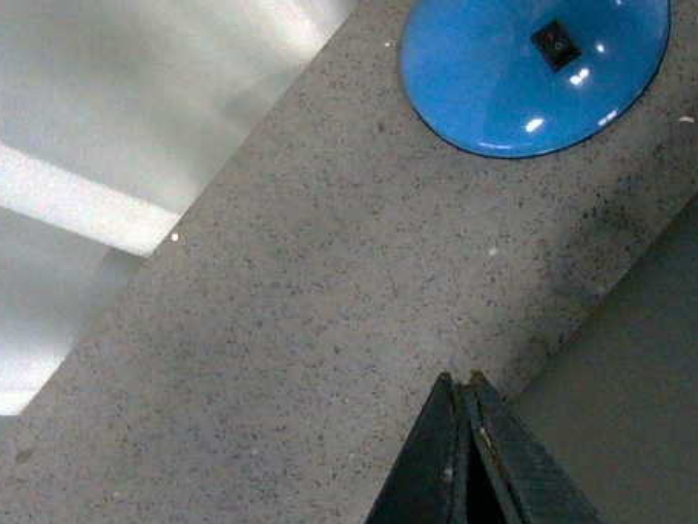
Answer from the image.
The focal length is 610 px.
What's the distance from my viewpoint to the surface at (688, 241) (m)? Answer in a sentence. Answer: The distance between the lens and the surface at (688, 241) is 0.251 m.
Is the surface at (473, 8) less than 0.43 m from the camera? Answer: yes
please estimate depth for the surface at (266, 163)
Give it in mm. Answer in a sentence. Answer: Relative to the camera, the surface at (266, 163) sits at a depth of 381 mm.
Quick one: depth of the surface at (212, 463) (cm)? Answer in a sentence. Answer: The depth of the surface at (212, 463) is 33.8 cm.
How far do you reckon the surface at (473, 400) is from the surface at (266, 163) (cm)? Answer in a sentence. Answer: As the crow flies, the surface at (473, 400) to the surface at (266, 163) is 31.2 cm.
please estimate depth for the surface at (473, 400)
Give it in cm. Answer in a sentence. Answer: Along the camera's viewing axis, the surface at (473, 400) is 8.8 cm out.
